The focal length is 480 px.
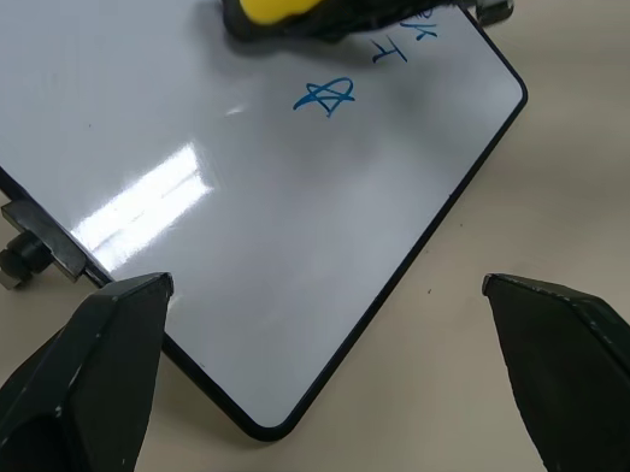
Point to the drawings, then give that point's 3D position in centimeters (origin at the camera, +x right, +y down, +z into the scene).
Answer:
(325,95), at (0.5, -6.9, 23.8)

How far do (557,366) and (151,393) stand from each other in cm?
7.3

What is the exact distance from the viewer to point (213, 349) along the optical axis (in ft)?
0.572

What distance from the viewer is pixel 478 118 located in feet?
0.960

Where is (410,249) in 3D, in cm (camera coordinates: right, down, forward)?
(4.6, 0.7, 23.6)

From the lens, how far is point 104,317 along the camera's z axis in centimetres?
7.1

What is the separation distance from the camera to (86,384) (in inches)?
2.43

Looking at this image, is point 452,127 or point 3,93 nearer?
point 3,93

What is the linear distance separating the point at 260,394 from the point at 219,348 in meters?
0.024

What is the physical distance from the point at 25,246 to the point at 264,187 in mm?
95

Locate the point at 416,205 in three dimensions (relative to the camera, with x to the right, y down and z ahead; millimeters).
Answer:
(51, -15, 247)

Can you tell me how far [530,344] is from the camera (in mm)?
88

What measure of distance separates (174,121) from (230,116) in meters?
0.026

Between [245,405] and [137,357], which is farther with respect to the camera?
[245,405]

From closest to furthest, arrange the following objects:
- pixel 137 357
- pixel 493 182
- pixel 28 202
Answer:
1. pixel 137 357
2. pixel 28 202
3. pixel 493 182

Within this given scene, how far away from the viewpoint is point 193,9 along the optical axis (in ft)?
0.703

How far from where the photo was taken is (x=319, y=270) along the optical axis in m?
0.208

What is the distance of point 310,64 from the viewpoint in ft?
0.784
